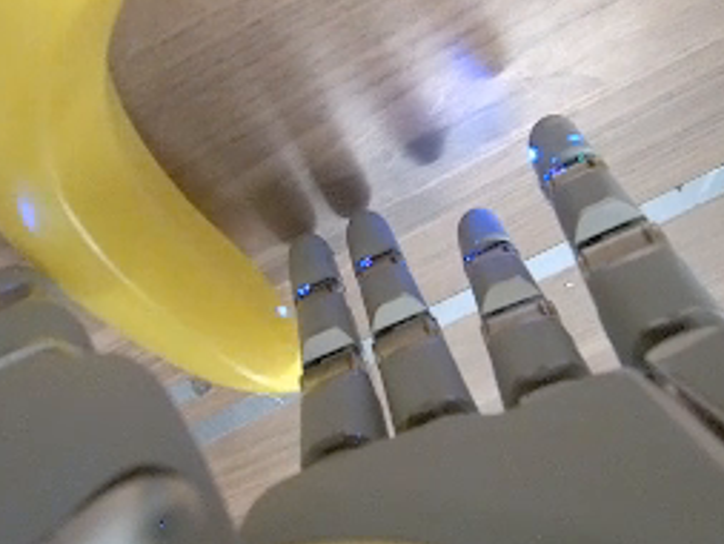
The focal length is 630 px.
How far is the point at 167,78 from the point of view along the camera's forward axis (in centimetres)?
14.9

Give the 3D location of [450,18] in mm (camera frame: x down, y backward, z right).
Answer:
(-61, -167, 22)

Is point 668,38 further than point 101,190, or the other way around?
point 668,38

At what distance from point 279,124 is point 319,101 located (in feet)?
0.040

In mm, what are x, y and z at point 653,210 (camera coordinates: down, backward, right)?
(-23, -266, 116)

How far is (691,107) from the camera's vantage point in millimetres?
228

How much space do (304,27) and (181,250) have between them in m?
0.058

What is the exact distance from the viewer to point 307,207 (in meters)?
0.196

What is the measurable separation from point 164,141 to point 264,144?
2.7 cm

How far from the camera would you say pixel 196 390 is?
0.241 m

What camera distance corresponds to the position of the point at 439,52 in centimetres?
17.3

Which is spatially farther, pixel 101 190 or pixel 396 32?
pixel 396 32

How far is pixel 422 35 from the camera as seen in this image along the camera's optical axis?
16.7cm

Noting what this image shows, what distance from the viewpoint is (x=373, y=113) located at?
0.179 metres

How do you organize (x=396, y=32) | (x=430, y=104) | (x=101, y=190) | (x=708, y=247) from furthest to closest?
1. (x=708, y=247)
2. (x=430, y=104)
3. (x=396, y=32)
4. (x=101, y=190)

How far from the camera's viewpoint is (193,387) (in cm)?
23.8

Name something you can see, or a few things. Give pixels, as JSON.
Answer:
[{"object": "yellow toy banana", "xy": [52, 52]}]

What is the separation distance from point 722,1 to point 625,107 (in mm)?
37
